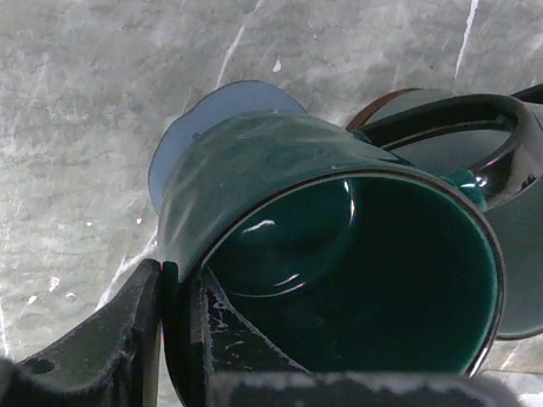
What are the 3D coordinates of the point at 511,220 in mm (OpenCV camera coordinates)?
(113, 8, 261)

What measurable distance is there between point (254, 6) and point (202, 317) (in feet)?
0.55

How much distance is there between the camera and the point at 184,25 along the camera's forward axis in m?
0.21

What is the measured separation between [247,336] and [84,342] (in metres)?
0.03

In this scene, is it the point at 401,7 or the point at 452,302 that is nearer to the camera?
the point at 452,302

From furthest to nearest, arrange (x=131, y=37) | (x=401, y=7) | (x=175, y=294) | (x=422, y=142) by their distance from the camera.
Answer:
(x=401, y=7) > (x=131, y=37) > (x=422, y=142) > (x=175, y=294)

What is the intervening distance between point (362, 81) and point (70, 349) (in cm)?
21.2

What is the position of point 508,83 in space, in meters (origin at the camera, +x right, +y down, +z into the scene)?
(0.127, -0.065, 0.296)

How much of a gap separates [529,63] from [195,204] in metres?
0.24

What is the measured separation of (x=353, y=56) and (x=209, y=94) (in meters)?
0.07

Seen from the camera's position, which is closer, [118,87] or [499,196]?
[499,196]

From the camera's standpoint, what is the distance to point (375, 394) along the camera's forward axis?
0.03 metres

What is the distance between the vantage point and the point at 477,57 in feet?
0.92

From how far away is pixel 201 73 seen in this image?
224mm

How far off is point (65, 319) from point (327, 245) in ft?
0.44

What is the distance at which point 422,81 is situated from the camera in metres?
0.27

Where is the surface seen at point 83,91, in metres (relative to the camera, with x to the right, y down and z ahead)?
(-0.079, -0.047, 0.205)

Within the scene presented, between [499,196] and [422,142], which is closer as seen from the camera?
[499,196]

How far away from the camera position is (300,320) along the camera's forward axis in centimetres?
18.0

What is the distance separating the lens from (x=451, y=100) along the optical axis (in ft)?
0.53

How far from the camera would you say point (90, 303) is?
0.24 metres

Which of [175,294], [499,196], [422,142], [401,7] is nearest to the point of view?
[175,294]

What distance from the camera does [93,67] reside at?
0.20 meters
